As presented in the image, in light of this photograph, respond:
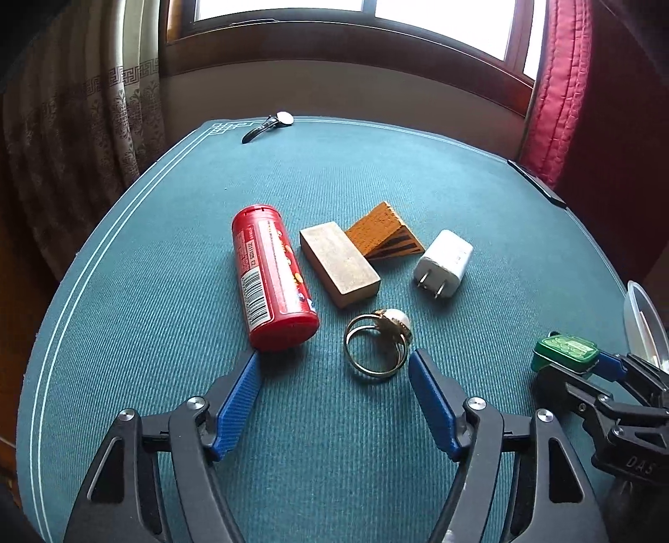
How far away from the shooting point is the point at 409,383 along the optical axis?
122 millimetres

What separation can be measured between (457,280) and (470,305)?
2.9cm

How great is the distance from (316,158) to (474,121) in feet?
1.836

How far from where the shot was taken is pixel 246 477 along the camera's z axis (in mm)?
85

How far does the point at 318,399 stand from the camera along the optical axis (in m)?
0.113

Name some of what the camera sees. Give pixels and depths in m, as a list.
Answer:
- tan rectangular wooden block [339, 262]: 0.151 m
- pearl [379, 345]: 0.134 m
- barcode label [255, 298]: 0.118 m
- teal fabric-covered counter [167, 292]: 0.141 m

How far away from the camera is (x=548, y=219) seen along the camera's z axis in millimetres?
286

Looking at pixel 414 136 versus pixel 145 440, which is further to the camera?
pixel 414 136

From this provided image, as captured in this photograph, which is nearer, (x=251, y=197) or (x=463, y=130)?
(x=251, y=197)

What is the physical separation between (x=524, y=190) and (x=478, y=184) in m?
0.148

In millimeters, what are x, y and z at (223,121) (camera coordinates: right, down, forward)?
(-213, -309, 388)

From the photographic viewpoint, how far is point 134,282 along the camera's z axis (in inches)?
5.61

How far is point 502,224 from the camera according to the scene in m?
0.237

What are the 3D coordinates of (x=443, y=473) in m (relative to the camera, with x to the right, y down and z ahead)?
(0.052, 0.092, 0.091)

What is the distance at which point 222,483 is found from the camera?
0.264ft

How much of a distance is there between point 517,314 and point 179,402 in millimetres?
225

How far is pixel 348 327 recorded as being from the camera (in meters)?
0.133

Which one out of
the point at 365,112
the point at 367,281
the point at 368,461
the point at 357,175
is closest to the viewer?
the point at 368,461
